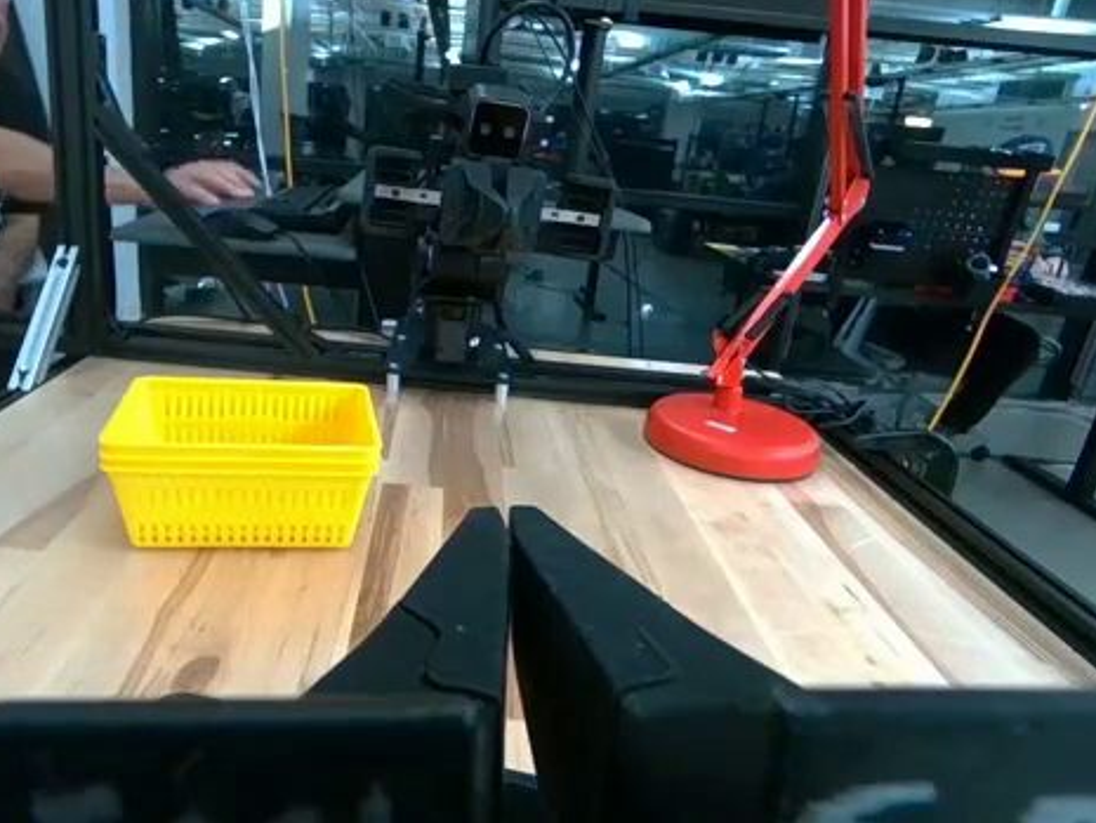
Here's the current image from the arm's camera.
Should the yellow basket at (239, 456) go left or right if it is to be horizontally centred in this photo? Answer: right
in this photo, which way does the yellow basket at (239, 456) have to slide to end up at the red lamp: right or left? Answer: right
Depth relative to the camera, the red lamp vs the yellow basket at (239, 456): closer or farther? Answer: farther
